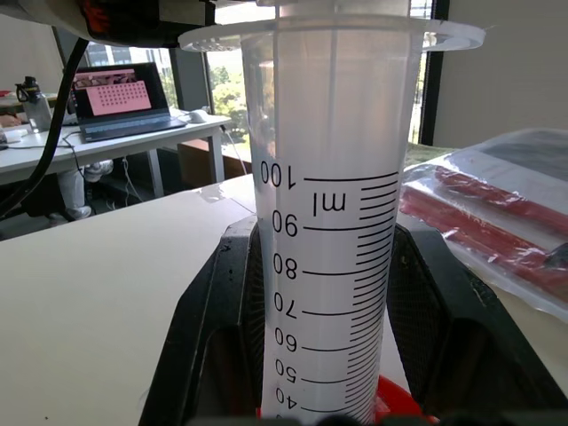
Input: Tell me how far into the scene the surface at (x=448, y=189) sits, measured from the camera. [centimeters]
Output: ~34.7 cm.
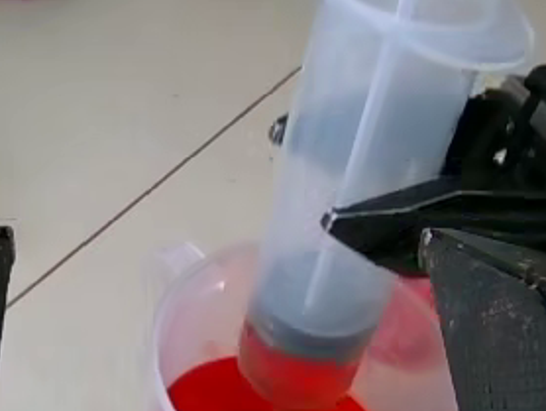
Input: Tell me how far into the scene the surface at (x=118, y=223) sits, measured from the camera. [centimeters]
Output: ~39.0 cm.
